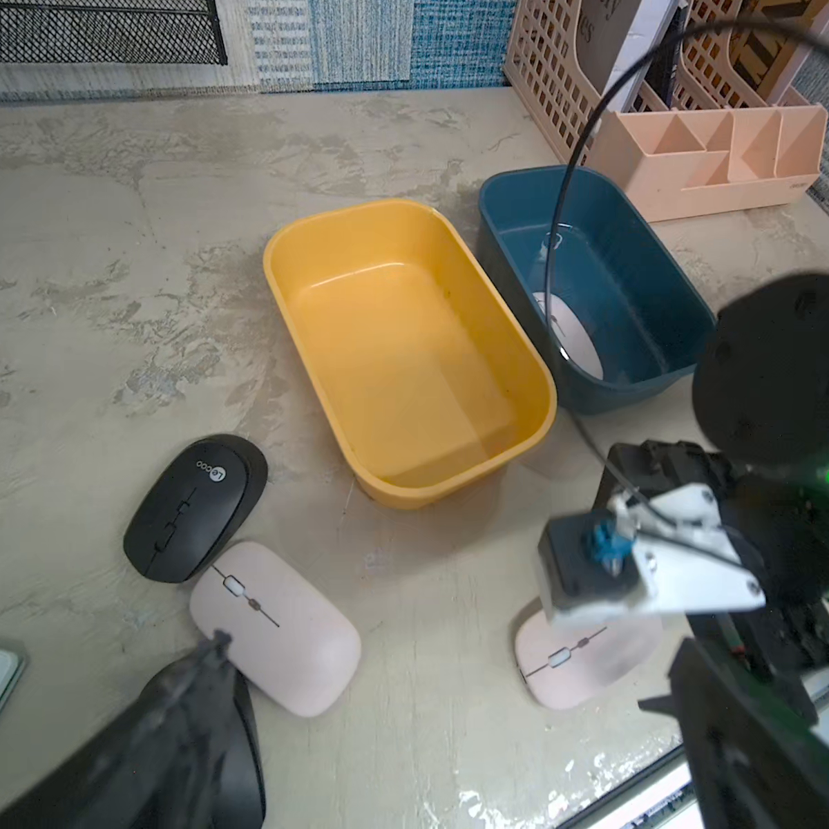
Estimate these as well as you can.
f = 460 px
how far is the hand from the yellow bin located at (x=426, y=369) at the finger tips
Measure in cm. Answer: 31.7
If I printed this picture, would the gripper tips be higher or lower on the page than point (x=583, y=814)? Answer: Higher
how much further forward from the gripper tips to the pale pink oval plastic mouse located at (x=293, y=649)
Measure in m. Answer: 0.127
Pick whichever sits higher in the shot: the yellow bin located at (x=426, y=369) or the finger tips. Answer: The yellow bin located at (x=426, y=369)
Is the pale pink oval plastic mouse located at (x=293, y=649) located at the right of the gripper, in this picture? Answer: No
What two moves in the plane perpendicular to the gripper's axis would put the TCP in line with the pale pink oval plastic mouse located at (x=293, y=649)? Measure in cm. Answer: left by 10.5 / down by 16.6
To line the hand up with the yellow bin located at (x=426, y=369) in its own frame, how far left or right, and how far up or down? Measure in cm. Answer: left by 3.3 / down by 6.9
